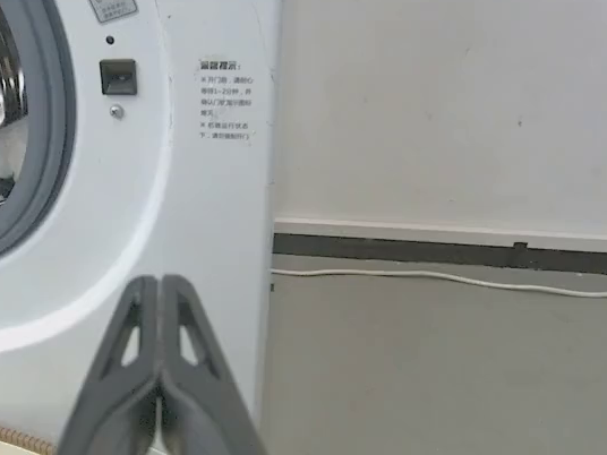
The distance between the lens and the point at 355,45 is 0.848 meters.
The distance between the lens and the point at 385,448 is 0.694 meters.
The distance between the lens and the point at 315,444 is 0.685 meters.
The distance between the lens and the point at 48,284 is 0.411 meters.
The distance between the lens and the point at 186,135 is 0.330 meters.
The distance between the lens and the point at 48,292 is 0.414 meters.
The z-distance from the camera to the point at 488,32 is 0.842 meters.
